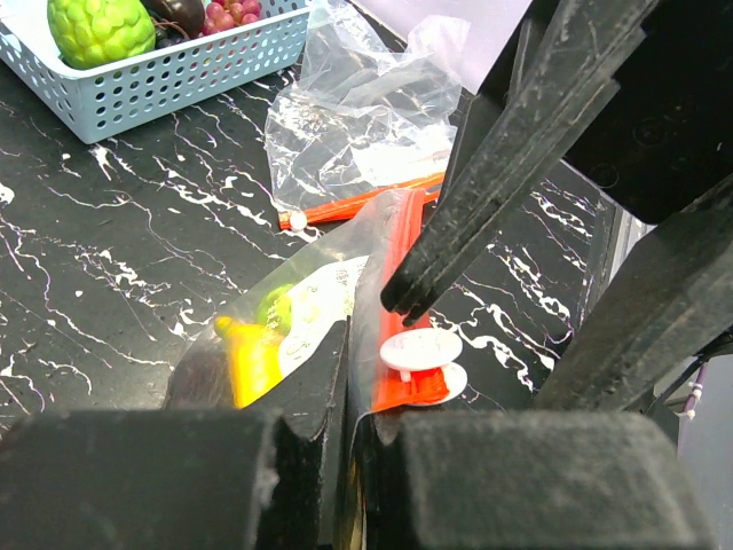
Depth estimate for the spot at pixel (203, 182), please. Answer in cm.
40.7 centimetres
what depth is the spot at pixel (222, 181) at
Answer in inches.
16.4 inches
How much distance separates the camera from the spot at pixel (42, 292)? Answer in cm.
31.2 centimetres
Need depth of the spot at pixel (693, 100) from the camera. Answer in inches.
3.9 inches
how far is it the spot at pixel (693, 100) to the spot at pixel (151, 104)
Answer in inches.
16.1 inches
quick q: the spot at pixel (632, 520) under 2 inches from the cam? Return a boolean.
true
